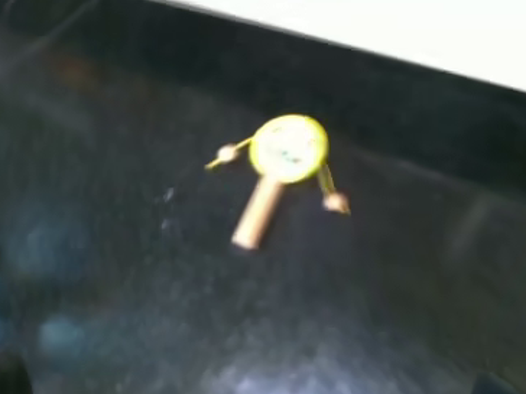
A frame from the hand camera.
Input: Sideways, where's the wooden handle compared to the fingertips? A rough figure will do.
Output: Right 3mm
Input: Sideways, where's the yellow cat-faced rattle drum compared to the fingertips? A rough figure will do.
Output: Right 19mm
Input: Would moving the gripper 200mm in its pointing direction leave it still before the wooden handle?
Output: Yes
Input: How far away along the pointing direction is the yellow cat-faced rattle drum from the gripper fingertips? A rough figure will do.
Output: About 261mm
